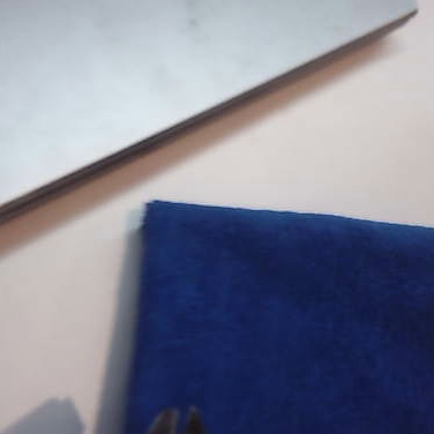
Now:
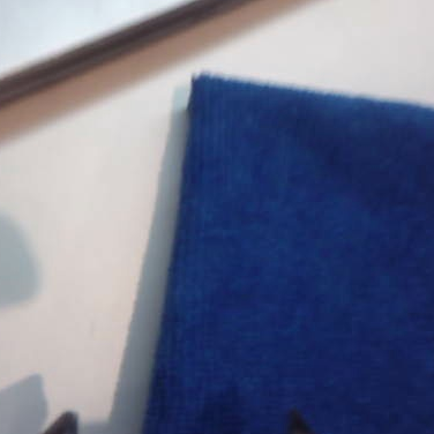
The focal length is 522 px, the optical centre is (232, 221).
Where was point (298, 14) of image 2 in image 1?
[228, 142]
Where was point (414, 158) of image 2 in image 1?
[333, 262]
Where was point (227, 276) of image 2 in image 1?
[182, 381]
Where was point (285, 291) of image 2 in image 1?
[233, 388]
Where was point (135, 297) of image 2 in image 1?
[99, 405]
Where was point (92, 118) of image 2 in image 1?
[55, 244]
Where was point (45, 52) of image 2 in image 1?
[15, 196]
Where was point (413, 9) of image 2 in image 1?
[322, 132]
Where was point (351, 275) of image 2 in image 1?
[288, 368]
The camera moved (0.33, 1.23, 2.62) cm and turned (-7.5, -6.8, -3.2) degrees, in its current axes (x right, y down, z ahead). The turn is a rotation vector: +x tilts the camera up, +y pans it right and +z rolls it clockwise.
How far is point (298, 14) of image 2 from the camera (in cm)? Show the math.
Match in image 1: (228, 142)
Lens distortion: small
Without the rotation = (228, 142) rotated by (7.5, 6.8, 3.2) degrees = (298, 71)
Shift in y = 71 − 14 = 57 px
Pixels from centre = 71 − 221 = -150 px
Depth = (focal length × move down − pixels from centre × move ahead) ÷ shift = (522 × 1.23 − (-150) × 2.62) ÷ 57 = (642.06 − (-393)) ÷ 57 = 1035.06 ÷ 57 = 18.2 cm
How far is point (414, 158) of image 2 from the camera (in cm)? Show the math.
Match in image 1: (333, 262)
Lens distortion: small
Without the rotation = (333, 262) rotated by (7.5, 6.8, 3.2) degrees = (398, 201)
Shift in y = 201 − 158 = 43 px
Pixels from centre = 201 − 221 = -20 px
Depth = (focal length × move down − pixels from centre × move ahead) ÷ shift = (522 × 1.23 − (-20) × 2.62) ÷ 43 = (642.06 − (-52.4)) ÷ 43 = 694.46 ÷ 43 = 16.2 cm
